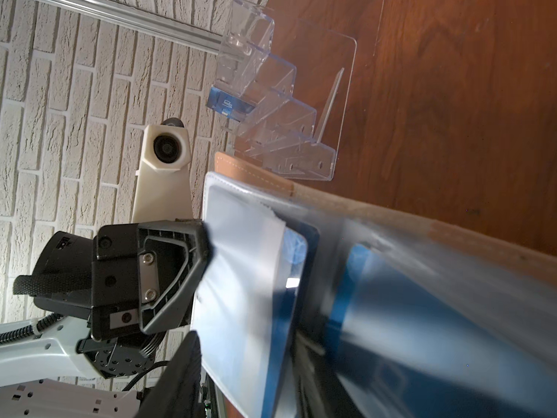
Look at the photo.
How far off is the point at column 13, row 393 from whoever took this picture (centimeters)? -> 27.8
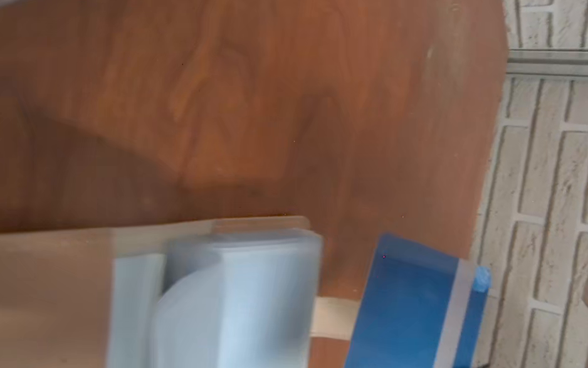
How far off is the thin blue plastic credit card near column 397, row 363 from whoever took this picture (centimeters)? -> 16.0
